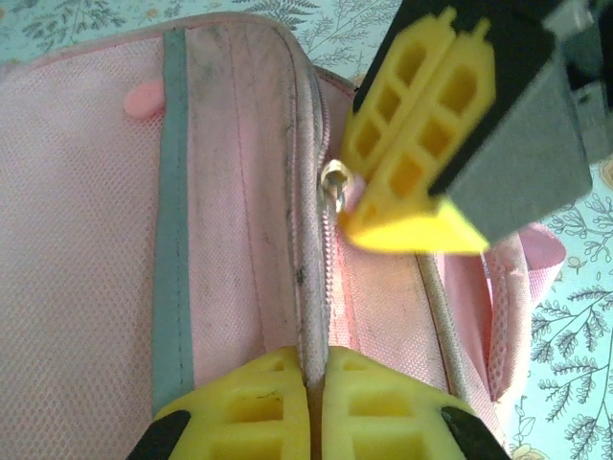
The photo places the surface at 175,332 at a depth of 9.7 centimetres.
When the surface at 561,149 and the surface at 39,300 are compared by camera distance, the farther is the surface at 39,300.
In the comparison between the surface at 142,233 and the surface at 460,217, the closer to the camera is the surface at 460,217.
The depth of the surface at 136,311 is 10.2 centimetres.
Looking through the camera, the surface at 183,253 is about 10.5 centimetres away.
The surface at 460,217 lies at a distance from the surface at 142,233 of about 9.0 centimetres.
